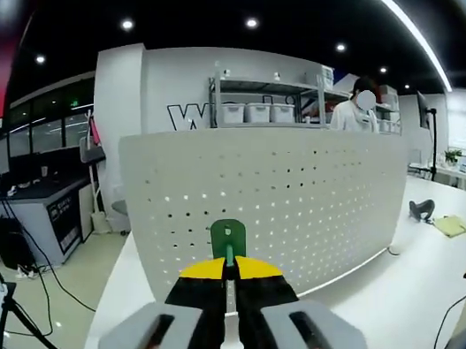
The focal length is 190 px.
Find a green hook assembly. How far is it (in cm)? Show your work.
Position in the image: (228, 238)
Edge pixels: (211, 242), (245, 242)
Size in pixels = 245 - 211 = 34 px
Real size ≈ 2.4 cm
Distance from the camera = focal length * real size / size in pixels = 190 * 2.4 / 34 = 13.4 cm
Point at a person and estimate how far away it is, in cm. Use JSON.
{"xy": [355, 111], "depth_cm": 128.1}
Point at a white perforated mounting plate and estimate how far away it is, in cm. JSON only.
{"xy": [291, 193], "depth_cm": 28.5}
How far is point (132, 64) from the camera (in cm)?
200.3
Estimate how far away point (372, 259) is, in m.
0.40
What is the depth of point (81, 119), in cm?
246.8
